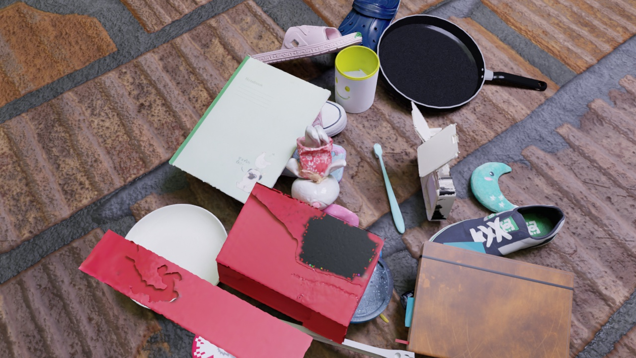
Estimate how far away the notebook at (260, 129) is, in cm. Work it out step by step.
Edge pixels: (286, 72), (215, 188)
True size ≈ 23.7 cm
Size in pixels = sqrt((286 - 215)^2 + (188 - 72)^2) = 136 px
Focal length ≈ 460 px
Distance = focal length * true size / size in pixels = 460 * 23.7 / 136 = 80.2 cm
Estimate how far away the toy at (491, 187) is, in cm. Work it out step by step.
Edge pixels: (493, 162), (493, 212)
True size ≈ 9.0 cm
Size in pixels = 212 - 162 = 50 px
Distance = focal length * true size / size in pixels = 460 * 9.0 / 50 = 82.8 cm
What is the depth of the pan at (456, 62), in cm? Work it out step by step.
Edge pixels: (378, 42), (546, 88)
True size ≈ 35.4 cm
Size in pixels = sqrt((546 - 378)^2 + (88 - 42)^2) = 174 px
Distance = focal length * true size / size in pixels = 460 * 35.4 / 174 = 93.6 cm
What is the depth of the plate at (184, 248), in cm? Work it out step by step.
Edge pixels: (127, 232), (219, 281)
True size ≈ 17.2 cm
Size in pixels = sqrt((219 - 127)^2 + (281 - 232)^2) = 104 px
Distance = focal length * true size / size in pixels = 460 * 17.2 / 104 = 76.1 cm
